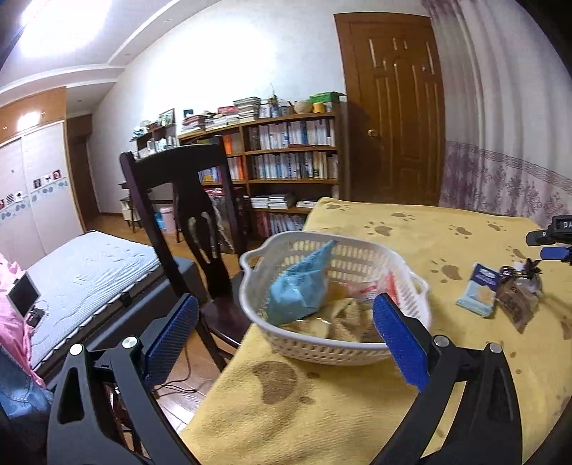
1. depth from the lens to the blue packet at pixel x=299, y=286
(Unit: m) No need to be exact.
Roughly 0.18 meters from the viewpoint.
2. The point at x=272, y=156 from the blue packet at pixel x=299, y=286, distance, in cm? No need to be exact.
That's roughly 175 centimeters.
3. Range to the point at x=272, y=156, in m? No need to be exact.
Somewhere near 1.78 meters.
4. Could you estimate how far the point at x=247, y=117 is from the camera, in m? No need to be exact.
1.63 meters from the camera.
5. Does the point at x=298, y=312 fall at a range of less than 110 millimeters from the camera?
no
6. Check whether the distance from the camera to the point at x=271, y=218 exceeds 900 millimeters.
yes
